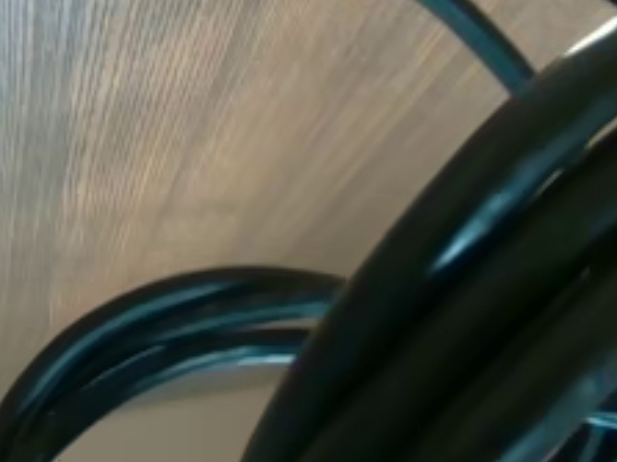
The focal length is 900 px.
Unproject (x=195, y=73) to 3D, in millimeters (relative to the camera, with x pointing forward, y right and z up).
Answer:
(329, -42, 58)

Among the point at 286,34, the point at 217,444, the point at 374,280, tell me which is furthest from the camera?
the point at 217,444

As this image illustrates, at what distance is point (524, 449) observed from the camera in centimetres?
7.5

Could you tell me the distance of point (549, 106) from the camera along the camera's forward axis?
0.086 meters

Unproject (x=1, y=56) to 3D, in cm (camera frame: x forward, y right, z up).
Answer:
(28.5, -10.0, 5.6)

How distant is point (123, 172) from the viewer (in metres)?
0.392

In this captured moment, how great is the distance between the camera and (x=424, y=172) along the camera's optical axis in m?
0.494

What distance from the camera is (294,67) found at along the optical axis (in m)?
0.345

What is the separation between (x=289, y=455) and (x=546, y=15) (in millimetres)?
310

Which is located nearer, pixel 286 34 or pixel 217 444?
pixel 286 34

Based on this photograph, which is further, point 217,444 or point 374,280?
point 217,444

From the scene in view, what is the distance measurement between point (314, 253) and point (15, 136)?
277mm

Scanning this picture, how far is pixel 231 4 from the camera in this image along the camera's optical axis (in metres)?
0.293

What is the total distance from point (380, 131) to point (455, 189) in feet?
1.127

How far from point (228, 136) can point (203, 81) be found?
53 mm

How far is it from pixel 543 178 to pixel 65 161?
0.310 m

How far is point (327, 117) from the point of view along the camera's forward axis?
0.396 meters

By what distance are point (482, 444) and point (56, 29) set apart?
0.239m

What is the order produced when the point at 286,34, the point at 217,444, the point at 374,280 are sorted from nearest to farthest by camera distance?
1. the point at 374,280
2. the point at 286,34
3. the point at 217,444

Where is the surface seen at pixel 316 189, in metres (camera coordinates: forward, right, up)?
(0.473, 0.003, 0.021)

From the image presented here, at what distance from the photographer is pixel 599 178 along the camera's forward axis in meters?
0.086

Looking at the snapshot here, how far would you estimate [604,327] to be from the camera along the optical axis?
7.9 cm
